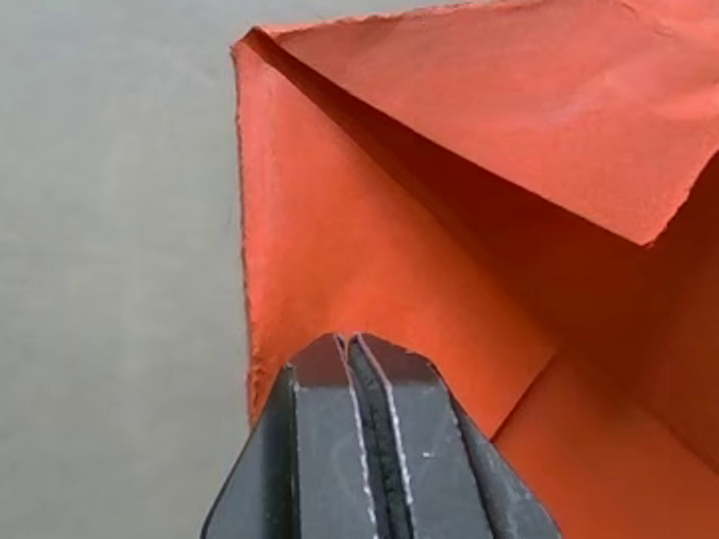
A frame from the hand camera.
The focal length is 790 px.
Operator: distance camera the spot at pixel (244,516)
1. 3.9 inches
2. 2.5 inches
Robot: 2
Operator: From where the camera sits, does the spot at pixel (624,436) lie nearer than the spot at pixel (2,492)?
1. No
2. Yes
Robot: 1
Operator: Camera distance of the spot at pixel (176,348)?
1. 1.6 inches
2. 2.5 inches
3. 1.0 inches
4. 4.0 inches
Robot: 4
